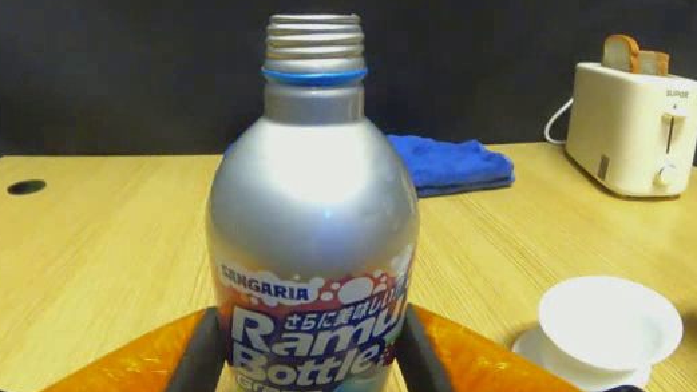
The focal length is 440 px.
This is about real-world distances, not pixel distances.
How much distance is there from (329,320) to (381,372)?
0.154 feet

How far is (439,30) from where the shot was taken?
0.520m

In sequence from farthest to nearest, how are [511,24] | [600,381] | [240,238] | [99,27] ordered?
[511,24] → [99,27] → [600,381] → [240,238]

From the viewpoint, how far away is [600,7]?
513mm

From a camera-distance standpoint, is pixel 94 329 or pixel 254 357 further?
pixel 94 329

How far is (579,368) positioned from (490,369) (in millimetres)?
75

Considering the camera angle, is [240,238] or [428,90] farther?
[428,90]

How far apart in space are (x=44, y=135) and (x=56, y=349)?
0.466 m

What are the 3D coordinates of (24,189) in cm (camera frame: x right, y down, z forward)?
(-39.5, 0.7, 41.9)

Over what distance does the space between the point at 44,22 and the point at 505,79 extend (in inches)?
26.32

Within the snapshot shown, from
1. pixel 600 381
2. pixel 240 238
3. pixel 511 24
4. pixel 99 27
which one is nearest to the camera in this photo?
pixel 240 238

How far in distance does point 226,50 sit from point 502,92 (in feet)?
1.300

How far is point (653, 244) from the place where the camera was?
340mm

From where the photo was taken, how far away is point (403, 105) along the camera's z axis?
1.868ft

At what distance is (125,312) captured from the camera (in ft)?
0.824

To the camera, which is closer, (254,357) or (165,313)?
(254,357)

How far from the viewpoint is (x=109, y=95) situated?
50.3cm

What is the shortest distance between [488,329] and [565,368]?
95 millimetres

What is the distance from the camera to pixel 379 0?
0.488 m

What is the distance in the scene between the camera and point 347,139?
10.2 cm

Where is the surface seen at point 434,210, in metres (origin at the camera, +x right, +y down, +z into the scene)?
(0.085, 0.018, 0.419)

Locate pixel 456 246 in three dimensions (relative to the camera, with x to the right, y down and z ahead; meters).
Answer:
(0.091, 0.050, 0.349)

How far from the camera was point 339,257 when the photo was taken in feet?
0.317
